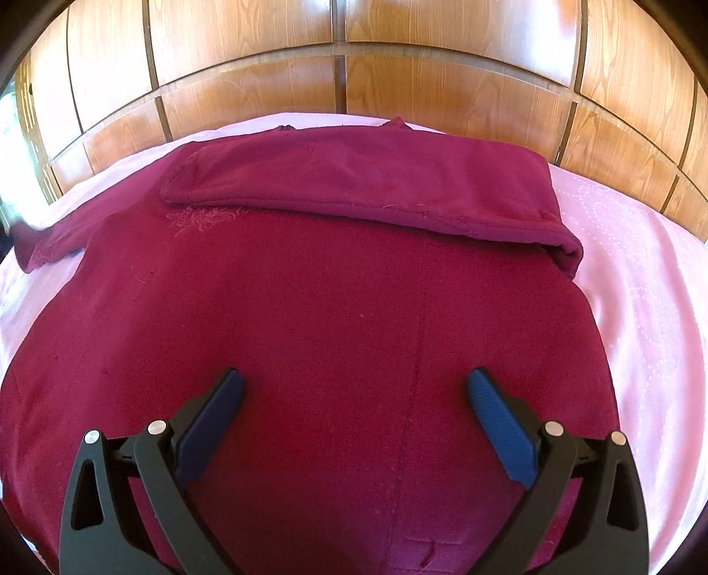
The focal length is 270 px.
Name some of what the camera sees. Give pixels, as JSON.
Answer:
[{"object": "wooden panelled headboard", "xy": [354, 58]}, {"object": "pink sheet", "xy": [642, 274]}]

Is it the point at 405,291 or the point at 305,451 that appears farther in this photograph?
the point at 405,291

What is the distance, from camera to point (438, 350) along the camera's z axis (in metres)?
0.12

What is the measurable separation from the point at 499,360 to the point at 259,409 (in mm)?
110

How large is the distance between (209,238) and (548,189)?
0.27m

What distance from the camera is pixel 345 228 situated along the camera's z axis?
0.17 m

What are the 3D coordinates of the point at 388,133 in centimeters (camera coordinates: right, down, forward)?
(2.9, -14.0, 20.5)

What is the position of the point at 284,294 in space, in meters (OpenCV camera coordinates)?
(-0.037, 0.000, 0.142)

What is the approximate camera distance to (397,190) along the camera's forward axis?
172 millimetres

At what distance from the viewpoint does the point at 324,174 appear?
19.2 centimetres

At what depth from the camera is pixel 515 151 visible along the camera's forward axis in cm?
19.5

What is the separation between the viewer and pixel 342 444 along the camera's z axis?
0.312 ft

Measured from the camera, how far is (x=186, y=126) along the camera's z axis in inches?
15.82

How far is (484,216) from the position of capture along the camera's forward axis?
149 millimetres

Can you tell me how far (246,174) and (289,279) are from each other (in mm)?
130

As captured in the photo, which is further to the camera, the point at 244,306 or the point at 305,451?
the point at 244,306

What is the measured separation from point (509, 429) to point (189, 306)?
0.17m

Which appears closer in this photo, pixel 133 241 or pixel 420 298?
pixel 420 298
